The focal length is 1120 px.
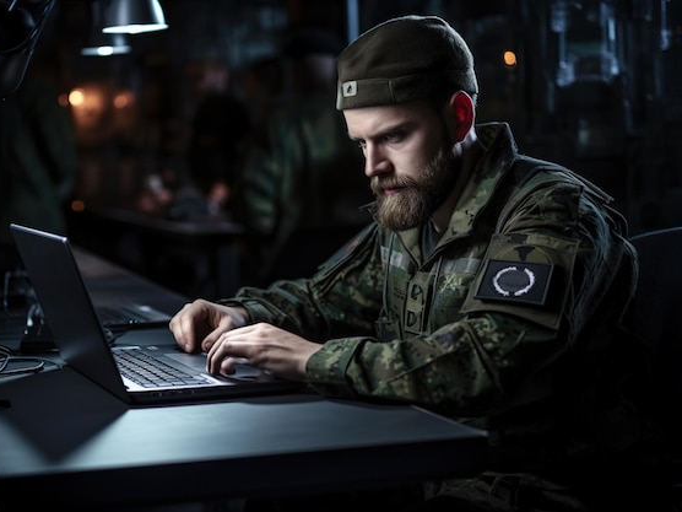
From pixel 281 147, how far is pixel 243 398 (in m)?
3.68

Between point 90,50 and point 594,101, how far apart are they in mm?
1383

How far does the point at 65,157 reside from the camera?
211 inches

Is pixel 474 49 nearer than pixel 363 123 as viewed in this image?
No

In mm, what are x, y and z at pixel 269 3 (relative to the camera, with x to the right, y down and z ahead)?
(-623, -2193, 9682)

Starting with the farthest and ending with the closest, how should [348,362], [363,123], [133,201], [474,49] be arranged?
[133,201], [474,49], [363,123], [348,362]

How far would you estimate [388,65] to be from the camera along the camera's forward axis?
183 centimetres

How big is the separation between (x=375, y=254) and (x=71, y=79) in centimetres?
874

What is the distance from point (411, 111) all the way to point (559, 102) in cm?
136

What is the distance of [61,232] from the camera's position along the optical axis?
17.9ft

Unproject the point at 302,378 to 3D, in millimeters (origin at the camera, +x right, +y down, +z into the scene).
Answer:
(-54, 173, 1574)

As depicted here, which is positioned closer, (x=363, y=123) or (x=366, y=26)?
(x=363, y=123)

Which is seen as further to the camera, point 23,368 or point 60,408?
point 23,368

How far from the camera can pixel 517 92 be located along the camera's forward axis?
3.36m

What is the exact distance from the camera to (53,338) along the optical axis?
2.07 metres

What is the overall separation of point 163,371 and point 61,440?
0.42 m

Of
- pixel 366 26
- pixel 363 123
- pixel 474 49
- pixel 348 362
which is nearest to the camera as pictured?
pixel 348 362

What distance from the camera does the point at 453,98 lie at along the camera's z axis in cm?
187

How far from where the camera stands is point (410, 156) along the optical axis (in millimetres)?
1871

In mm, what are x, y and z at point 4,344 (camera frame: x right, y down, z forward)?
(-670, 176, 2214)

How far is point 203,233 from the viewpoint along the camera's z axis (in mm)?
5700

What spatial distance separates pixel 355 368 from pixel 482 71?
2292mm

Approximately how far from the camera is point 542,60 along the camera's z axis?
320 cm
